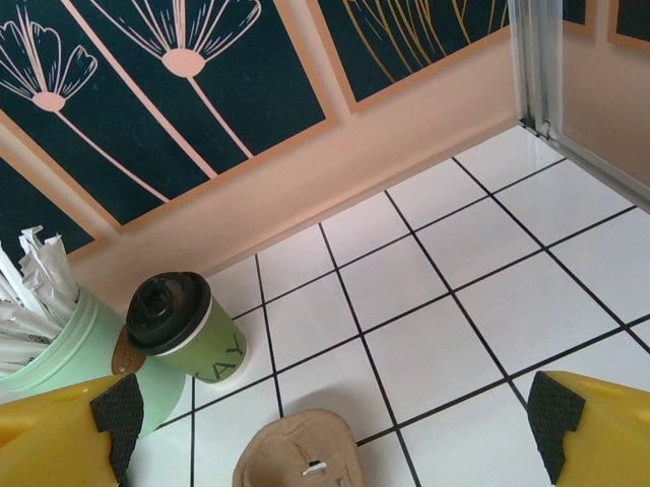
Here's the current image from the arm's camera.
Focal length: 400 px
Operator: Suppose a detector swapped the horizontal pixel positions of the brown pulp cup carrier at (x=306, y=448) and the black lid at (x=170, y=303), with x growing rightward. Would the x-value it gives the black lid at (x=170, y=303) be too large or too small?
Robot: too large
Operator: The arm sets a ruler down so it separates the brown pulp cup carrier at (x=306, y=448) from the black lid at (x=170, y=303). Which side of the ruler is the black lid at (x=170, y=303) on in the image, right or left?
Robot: left
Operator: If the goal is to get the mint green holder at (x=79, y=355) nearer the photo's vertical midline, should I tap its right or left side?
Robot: left
